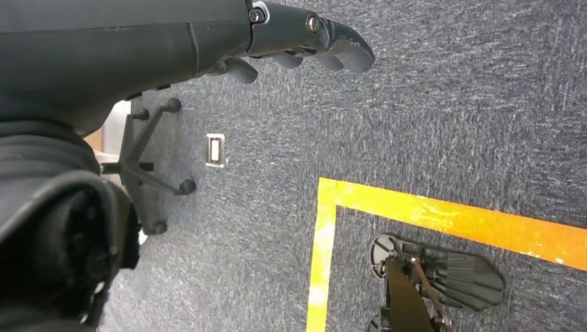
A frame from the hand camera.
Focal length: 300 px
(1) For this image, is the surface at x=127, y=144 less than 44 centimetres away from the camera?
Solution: Nope
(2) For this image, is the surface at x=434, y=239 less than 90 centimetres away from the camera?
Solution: Yep
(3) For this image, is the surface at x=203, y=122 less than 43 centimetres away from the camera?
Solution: Nope
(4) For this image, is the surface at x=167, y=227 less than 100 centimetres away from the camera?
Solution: Yep
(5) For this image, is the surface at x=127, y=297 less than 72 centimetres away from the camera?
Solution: Nope
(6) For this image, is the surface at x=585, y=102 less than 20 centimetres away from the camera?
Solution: Nope
